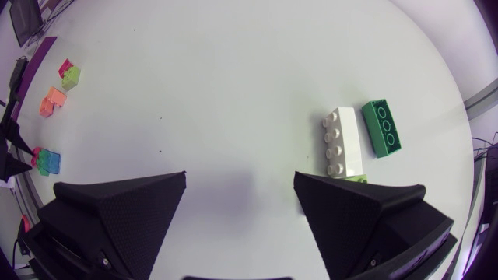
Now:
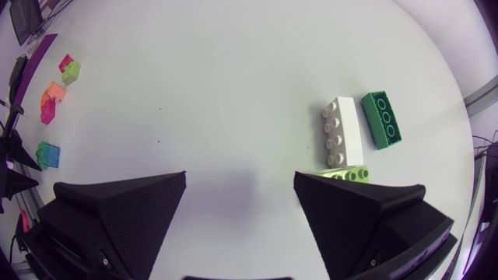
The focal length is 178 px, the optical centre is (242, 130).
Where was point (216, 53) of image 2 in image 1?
[217, 60]
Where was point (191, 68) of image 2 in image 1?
[192, 76]
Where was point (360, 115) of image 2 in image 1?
[360, 124]
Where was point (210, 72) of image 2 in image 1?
[211, 80]
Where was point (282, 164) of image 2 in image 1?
[282, 170]
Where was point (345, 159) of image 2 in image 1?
[345, 170]
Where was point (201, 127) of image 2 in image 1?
[201, 135]
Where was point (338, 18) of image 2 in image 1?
[339, 24]
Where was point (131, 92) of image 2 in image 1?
[132, 99]
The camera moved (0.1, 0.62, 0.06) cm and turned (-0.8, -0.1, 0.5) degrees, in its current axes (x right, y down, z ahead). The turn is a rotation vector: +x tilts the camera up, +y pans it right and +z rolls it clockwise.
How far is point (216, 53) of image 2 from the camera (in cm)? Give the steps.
In image 1: (217, 60)
Lens distortion: too large to triangulate
Depth: about 19.1 cm
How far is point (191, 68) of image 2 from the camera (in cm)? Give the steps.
In image 1: (192, 76)
Lens distortion: too large to triangulate
Depth: about 18.5 cm
